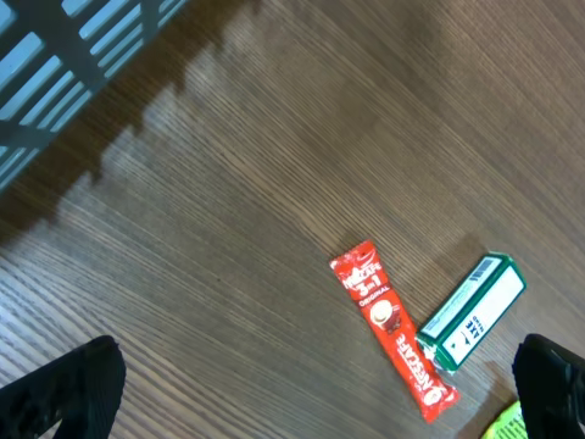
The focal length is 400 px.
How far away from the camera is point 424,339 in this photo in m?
0.293

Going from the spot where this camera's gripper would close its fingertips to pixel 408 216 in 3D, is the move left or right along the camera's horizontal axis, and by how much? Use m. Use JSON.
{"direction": "right", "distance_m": 0.083}

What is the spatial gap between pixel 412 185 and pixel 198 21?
0.188 metres

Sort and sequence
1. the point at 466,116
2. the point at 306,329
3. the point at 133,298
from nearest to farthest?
the point at 133,298
the point at 306,329
the point at 466,116

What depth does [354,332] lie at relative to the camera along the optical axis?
29.4 centimetres

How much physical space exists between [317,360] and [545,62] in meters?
0.311

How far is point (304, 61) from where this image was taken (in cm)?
27.4

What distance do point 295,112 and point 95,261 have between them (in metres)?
0.160

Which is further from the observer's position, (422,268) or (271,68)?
(422,268)

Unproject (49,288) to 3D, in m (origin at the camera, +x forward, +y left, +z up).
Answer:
(0.247, 0.145, -0.041)

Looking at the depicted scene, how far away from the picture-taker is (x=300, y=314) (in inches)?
11.16

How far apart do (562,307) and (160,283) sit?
34.2cm

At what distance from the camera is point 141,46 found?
24.5 cm

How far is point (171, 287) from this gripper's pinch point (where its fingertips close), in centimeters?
18.8

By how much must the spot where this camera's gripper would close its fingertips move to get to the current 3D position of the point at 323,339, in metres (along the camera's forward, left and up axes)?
(0.194, -0.017, -0.054)

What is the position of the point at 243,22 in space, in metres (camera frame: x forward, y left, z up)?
(0.264, 0.032, 0.130)

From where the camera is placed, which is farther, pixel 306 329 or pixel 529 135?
pixel 529 135

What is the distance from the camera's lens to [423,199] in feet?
0.987

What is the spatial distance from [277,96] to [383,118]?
3.16 inches

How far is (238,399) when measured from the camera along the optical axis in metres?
0.277

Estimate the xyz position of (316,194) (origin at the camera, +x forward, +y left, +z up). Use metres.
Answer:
(0.281, -0.017, 0.018)

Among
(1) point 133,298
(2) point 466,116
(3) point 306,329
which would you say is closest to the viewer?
(1) point 133,298

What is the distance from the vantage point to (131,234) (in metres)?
0.256

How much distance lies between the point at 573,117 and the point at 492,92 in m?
0.089

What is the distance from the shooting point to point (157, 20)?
0.720 feet

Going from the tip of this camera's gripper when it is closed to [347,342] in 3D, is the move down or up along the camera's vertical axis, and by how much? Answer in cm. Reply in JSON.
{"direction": "down", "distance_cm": 5.8}

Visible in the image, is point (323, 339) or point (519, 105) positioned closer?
point (323, 339)
